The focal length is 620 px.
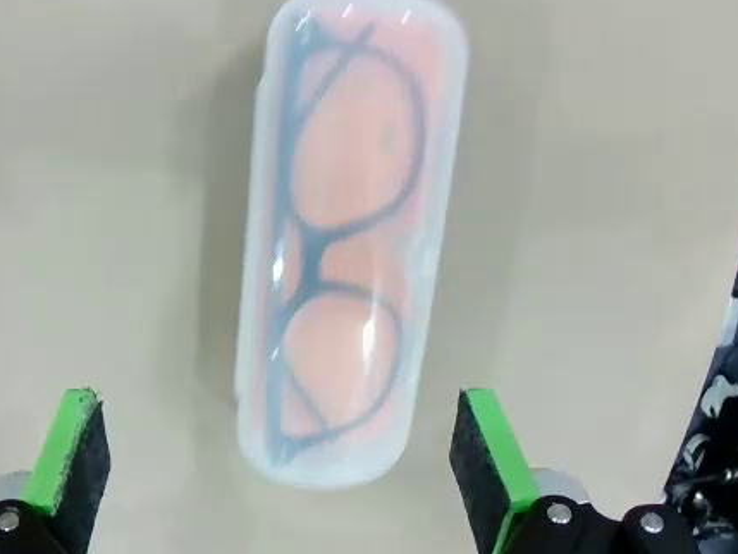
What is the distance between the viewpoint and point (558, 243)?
233 mm

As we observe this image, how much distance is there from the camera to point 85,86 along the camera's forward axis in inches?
7.29

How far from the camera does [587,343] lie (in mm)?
250

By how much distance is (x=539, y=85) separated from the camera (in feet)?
0.696

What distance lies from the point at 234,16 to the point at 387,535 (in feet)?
0.732

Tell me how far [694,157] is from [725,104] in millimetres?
28

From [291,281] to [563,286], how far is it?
0.110 m

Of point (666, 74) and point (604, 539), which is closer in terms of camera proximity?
point (604, 539)

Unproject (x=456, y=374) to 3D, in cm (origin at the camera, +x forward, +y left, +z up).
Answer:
(24.4, -3.5, -3.8)

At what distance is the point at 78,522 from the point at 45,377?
13.1cm

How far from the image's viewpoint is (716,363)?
1424 millimetres

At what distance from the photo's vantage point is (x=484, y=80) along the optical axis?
0.208 metres

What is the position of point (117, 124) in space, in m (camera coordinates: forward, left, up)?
(0.191, 0.083, 0.050)

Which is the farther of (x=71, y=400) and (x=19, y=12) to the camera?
(x=19, y=12)

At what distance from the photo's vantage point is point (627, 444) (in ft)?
0.898

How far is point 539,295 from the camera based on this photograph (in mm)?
239

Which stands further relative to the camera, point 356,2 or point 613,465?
point 613,465
